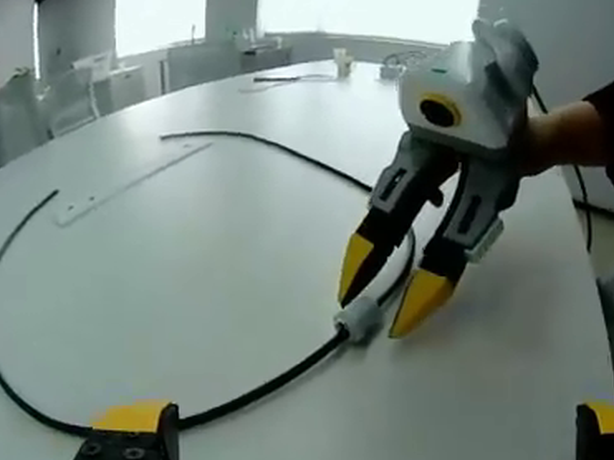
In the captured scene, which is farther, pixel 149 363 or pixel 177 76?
pixel 177 76

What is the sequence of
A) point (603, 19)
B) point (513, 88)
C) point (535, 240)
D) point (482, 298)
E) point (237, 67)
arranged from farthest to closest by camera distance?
point (237, 67) > point (603, 19) > point (535, 240) > point (482, 298) > point (513, 88)

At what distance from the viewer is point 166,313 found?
0.25 meters

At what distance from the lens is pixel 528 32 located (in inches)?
64.82

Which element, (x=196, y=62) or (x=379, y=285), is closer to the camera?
(x=379, y=285)

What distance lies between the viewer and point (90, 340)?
0.23 meters

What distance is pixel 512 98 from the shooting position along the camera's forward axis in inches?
6.59

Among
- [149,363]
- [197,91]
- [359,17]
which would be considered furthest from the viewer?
[359,17]

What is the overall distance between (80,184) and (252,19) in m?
2.95

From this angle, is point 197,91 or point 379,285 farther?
point 197,91

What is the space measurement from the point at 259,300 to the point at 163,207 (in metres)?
0.21

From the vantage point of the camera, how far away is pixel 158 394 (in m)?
0.19

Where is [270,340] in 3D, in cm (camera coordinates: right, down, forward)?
(-2.7, 7.4, 22.9)

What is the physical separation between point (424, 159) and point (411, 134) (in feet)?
0.07

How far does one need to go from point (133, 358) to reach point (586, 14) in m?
2.58

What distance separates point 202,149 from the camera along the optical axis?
1.880 feet

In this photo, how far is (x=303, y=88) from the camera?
1.08 metres

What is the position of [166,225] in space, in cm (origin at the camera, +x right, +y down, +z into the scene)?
(-15.6, -0.6, 36.3)

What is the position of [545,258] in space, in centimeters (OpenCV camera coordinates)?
(23.9, 2.7, 29.3)

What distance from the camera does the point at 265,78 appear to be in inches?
51.55

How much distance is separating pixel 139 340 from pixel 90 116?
3502 mm

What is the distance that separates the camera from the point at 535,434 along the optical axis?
147 millimetres

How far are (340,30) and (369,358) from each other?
286.0cm
